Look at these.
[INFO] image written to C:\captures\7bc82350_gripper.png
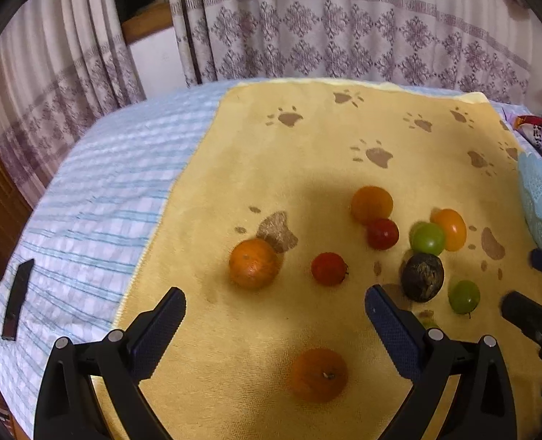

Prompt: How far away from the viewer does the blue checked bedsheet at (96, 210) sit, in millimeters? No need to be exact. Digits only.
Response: 259

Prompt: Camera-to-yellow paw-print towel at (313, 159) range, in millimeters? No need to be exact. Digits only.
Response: 260

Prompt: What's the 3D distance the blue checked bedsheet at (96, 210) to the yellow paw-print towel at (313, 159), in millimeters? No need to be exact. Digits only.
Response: 318

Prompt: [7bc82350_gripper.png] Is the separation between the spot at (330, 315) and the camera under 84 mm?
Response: No.

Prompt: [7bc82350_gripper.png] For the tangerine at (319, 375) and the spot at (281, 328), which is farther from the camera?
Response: spot at (281, 328)

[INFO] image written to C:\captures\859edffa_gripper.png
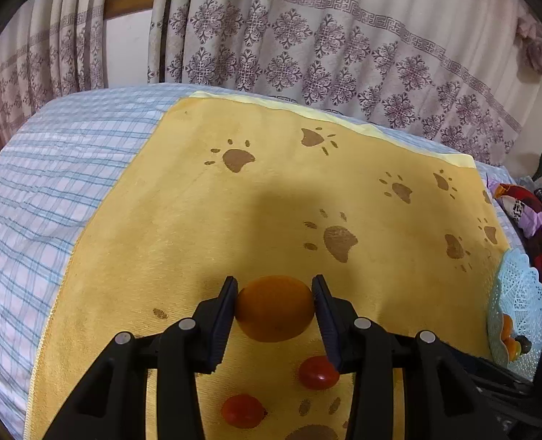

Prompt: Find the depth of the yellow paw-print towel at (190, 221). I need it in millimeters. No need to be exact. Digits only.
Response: 196

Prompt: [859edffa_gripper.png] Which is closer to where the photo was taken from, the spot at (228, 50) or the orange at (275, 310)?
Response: orange at (275, 310)

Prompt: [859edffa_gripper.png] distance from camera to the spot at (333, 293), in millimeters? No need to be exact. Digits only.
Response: 179

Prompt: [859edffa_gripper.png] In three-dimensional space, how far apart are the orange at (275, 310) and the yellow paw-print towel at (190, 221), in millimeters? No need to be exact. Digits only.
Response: 131

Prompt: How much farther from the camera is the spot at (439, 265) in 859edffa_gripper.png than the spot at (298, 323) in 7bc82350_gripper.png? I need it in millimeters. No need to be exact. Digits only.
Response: 62

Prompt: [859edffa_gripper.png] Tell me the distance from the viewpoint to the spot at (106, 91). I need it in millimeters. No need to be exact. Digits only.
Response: 362

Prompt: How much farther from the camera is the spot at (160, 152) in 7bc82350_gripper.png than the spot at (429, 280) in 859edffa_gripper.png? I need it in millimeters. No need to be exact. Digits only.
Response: 134

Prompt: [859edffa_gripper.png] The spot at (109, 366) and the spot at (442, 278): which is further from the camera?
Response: spot at (442, 278)

